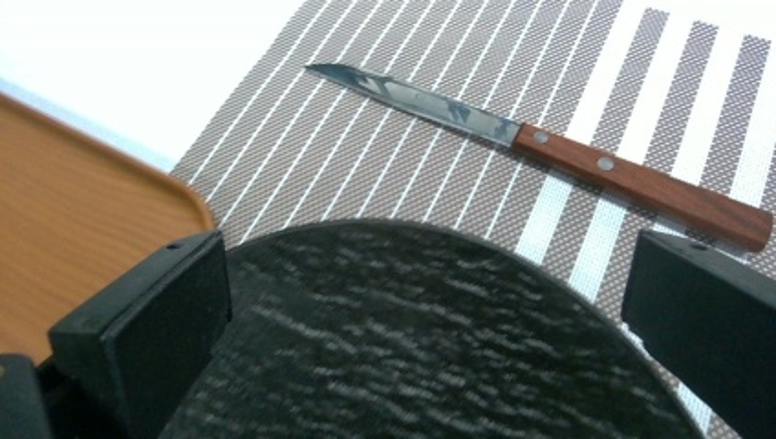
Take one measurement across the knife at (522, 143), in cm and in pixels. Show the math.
Real span ≈ 20.1 cm
Edge pixels: (313, 64), (768, 237)
Span in pixels = √((768 − 313)² + (237 − 64)²) = 487 px
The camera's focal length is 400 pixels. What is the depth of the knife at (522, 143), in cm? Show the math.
Distance = focal length × real span ÷ span in pixels = 400 × 20.1 ÷ 487 = 16.5 cm
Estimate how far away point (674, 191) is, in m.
0.150
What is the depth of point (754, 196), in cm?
15.7
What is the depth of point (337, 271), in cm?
13.7
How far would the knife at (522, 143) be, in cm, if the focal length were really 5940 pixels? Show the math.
Distance = focal length × real span ÷ span in pixels = 5940 × 20.1 ÷ 487 = 245.2 cm
